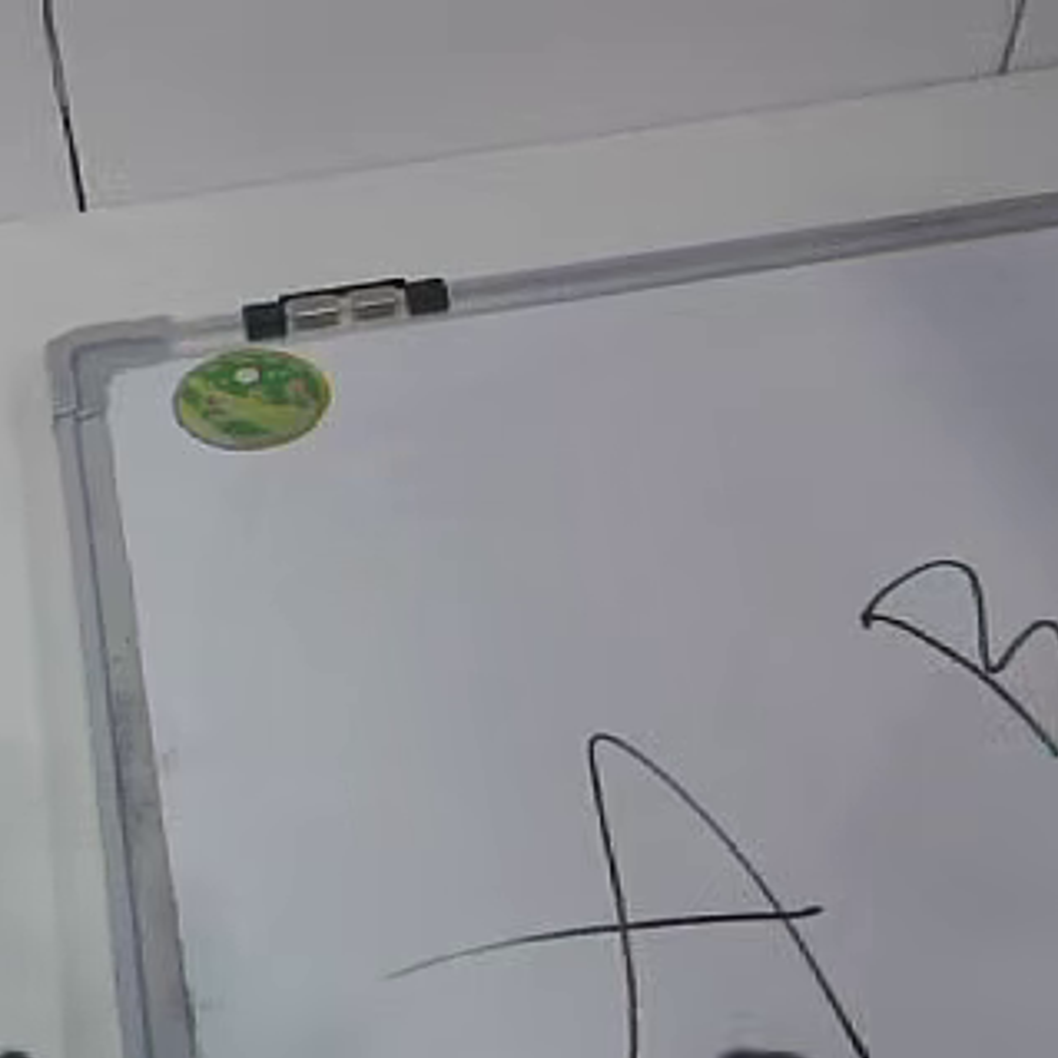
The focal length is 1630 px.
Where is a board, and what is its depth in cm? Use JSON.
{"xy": [847, 648], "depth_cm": 48.3}
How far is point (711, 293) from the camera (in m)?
0.596
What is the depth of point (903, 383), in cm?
55.9
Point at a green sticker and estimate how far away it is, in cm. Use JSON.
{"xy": [243, 399], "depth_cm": 56.8}
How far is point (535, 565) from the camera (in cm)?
51.1
